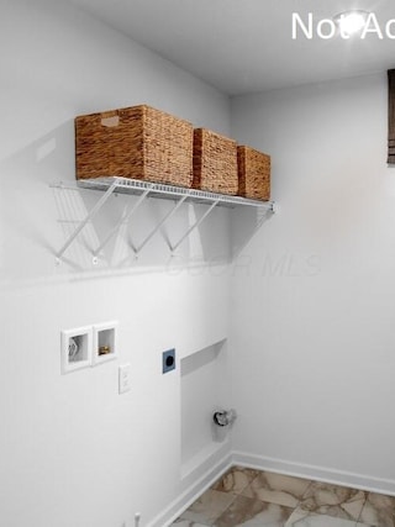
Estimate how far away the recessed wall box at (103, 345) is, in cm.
217.2
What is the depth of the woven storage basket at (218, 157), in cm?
239.1
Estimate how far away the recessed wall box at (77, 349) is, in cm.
202.5
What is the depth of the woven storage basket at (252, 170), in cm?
278.3
